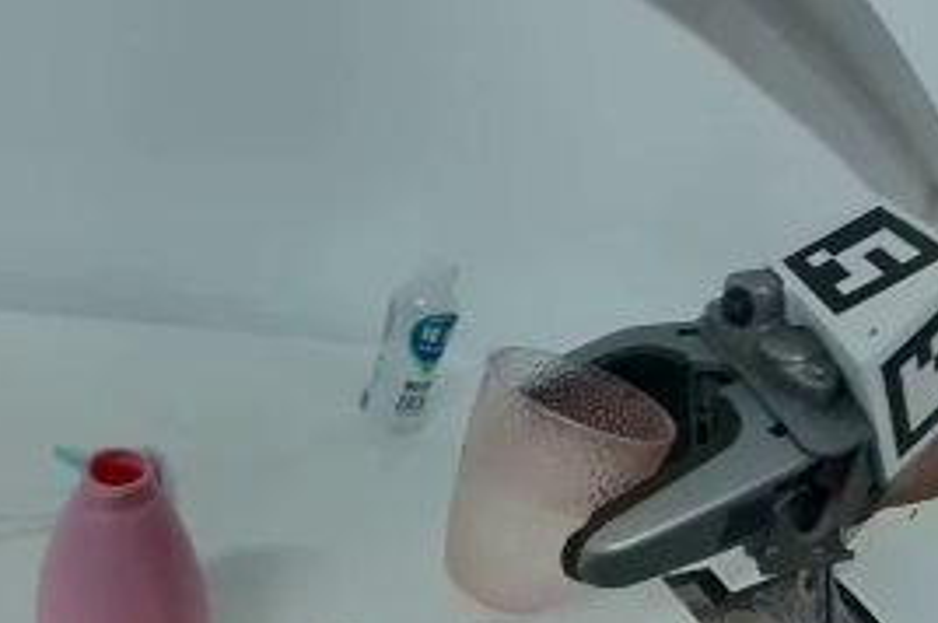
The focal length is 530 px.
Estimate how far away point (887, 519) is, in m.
1.74
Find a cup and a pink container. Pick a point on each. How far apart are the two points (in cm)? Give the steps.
Cup: at (565, 435), depth: about 16.8 cm
Pink container: at (120, 610), depth: about 18.1 cm
Offset in the image plane: about 17.8 cm
Depth offset = 18.1 - 16.8 = 1.3 cm
Distance = sqrt(offset in the image plane^2 + depth offset^2) = sqrt(17.8^2 + 1.3^2) = 17.8 cm
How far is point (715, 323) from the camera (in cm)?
22.4
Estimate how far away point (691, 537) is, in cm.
16.6
